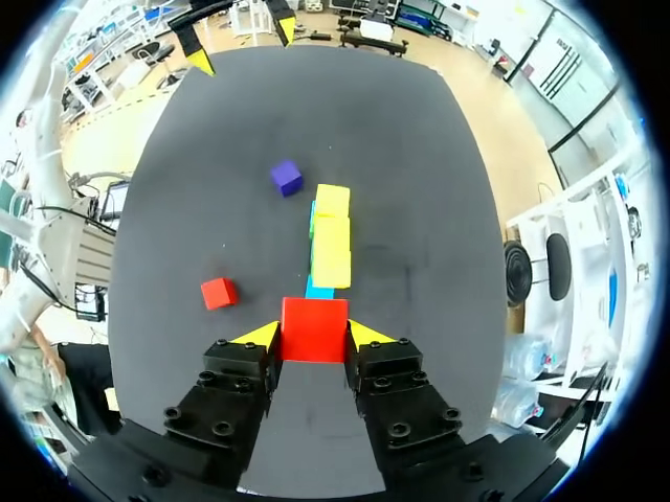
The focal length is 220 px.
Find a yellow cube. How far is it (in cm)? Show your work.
Location: (331, 196)
Edges: (316, 199), (349, 202)
Size in the image = √((349 − 316)² + (202 − 199)²) = 33 px
Physical size ≈ 2.9 cm
Depth = focal length × physical size / size in the image = 220 × 2.9 / 33 = 19.3 cm
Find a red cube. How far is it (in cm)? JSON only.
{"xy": [220, 293], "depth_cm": 22.5}
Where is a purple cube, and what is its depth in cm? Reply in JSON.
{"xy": [287, 177], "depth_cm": 26.6}
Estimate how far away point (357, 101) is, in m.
0.347
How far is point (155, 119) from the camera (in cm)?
31.9
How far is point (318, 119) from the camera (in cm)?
32.8
